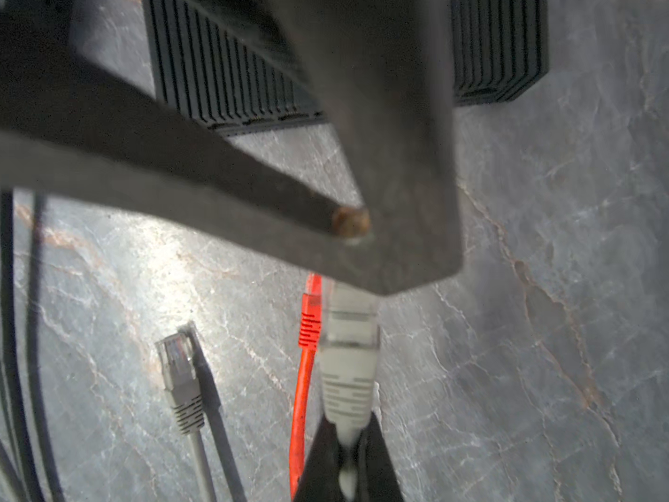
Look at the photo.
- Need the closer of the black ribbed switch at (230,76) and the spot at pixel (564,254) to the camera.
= black ribbed switch at (230,76)
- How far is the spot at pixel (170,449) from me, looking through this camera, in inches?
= 6.6
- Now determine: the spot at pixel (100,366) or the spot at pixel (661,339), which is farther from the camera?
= spot at pixel (100,366)
